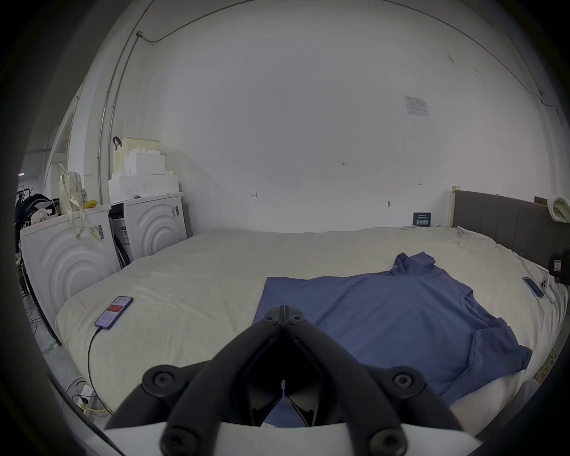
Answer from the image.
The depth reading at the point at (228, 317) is 15.2 inches.
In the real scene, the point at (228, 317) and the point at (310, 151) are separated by 43.7 inches, point to point.
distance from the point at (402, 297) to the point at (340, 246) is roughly 18.7 inches
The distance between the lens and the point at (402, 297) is 15.4 inches.
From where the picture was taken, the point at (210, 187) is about 51.7 inches away.
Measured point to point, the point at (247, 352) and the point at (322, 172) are 47.6 inches apart.
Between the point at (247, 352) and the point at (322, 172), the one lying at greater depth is the point at (322, 172).
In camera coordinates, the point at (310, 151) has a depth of 44.7 inches.
